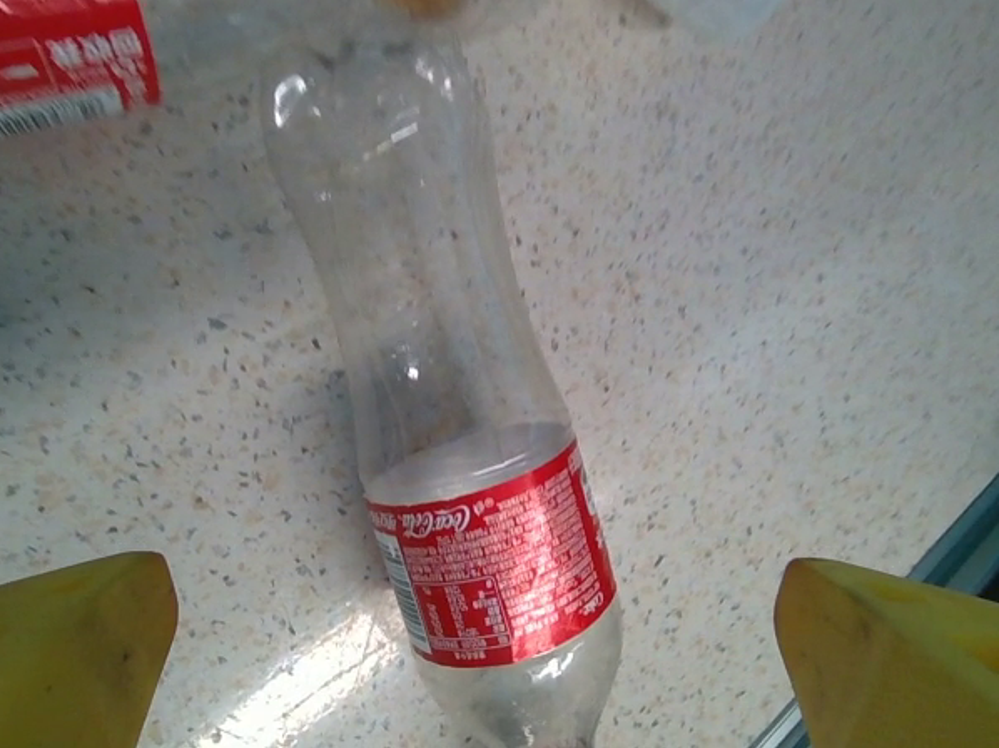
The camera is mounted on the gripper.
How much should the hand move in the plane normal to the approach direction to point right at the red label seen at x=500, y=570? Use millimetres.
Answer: It's 7 mm right and 47 mm down.
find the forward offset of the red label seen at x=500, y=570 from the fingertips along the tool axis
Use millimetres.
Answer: Around 50 mm forward.
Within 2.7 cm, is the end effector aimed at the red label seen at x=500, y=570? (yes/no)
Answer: No.
